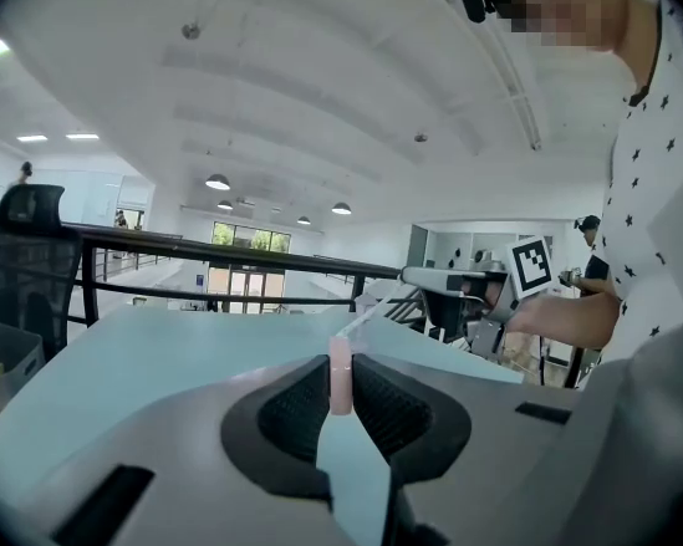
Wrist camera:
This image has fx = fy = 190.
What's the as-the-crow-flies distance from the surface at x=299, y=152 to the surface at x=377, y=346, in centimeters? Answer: About 480.1 cm
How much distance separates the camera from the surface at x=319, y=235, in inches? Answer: About 265.0 in
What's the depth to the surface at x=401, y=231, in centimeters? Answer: About 492.7 cm
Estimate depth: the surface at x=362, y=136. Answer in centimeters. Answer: About 332.0 cm
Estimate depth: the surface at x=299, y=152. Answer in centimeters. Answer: About 402.0 cm
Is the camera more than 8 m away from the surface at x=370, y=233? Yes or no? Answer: No
